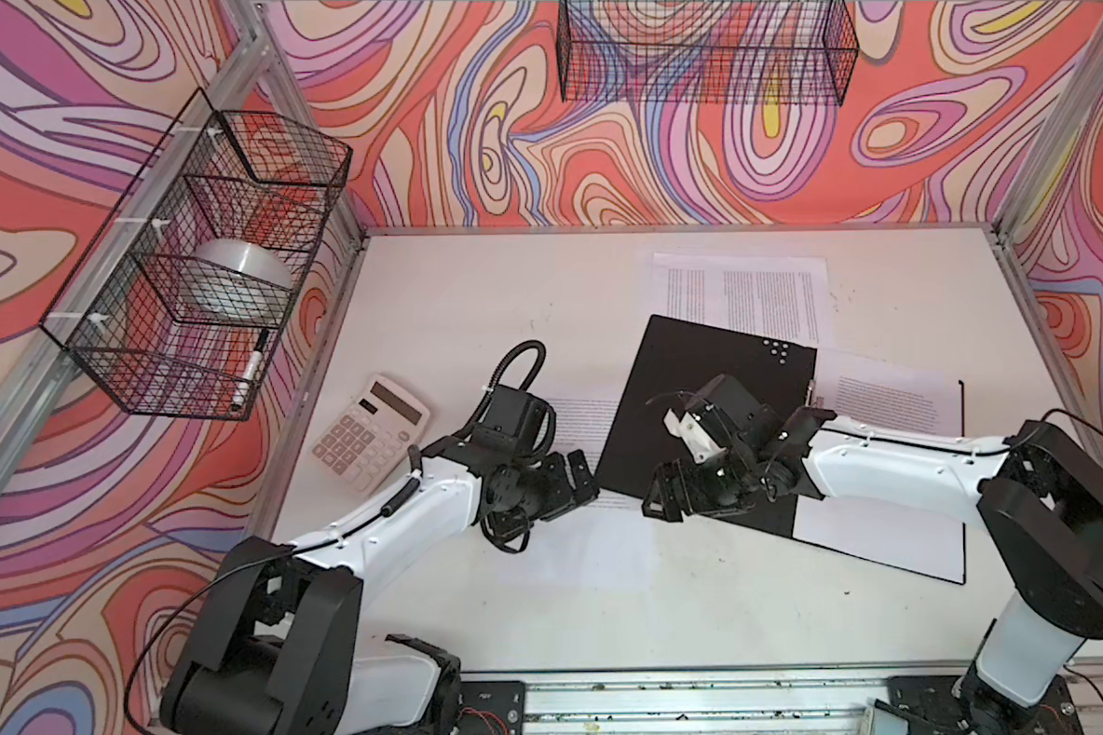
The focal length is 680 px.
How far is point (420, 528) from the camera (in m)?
0.55
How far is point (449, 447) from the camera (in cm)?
65.7
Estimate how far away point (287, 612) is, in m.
0.47
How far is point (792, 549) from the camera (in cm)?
87.5
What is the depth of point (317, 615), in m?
0.43
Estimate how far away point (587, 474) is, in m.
0.81
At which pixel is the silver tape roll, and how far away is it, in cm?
(247, 279), 70.8 cm
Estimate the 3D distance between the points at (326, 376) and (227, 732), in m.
0.68
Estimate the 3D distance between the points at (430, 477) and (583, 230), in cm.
74.5
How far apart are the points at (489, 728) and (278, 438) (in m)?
0.54
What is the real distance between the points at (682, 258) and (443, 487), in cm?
70.3
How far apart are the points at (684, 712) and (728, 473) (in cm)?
27.5
